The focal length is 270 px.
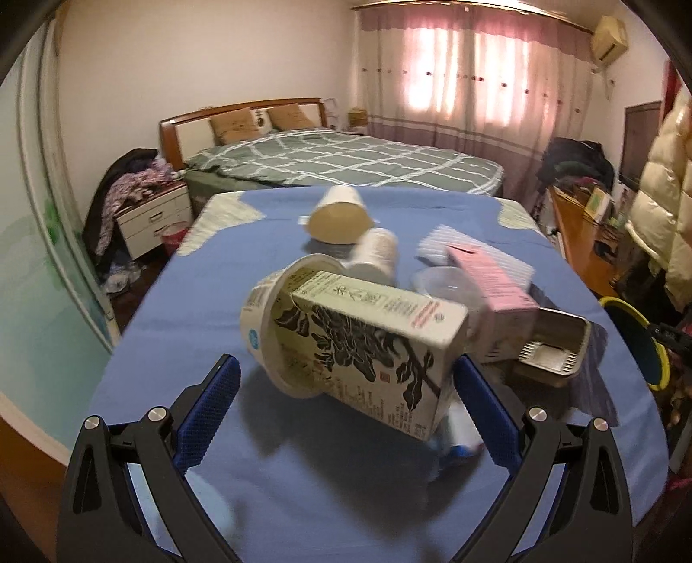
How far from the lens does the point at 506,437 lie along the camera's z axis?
0.202ft

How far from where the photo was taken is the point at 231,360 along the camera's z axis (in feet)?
0.342

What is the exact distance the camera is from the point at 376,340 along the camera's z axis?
0.106m

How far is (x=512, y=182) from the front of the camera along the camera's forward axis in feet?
7.723

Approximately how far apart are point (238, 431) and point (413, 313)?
0.141 m

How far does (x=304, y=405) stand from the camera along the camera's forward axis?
0.171 m

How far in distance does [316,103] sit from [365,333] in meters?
3.376

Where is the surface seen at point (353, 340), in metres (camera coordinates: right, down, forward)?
(0.004, 0.024, 0.115)

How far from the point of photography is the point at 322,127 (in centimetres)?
269.5

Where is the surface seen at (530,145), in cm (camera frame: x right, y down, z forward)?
(201.8, -150.7, 203.2)

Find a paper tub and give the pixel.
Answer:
(264, 321)

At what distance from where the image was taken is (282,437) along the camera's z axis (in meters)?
0.151

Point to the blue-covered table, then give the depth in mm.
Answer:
(181, 329), 222 mm

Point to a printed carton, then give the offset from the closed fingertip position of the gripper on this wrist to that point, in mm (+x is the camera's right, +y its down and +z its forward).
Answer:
[376,342], offset (14, -12, -24)

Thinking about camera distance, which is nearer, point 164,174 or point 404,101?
point 164,174

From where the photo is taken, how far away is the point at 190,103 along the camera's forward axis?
1643 mm

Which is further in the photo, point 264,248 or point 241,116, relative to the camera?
point 241,116

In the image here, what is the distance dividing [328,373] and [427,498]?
103mm

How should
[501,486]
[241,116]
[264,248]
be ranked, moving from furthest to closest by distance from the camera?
[241,116] > [264,248] > [501,486]

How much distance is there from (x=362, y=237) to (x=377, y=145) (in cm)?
218.3
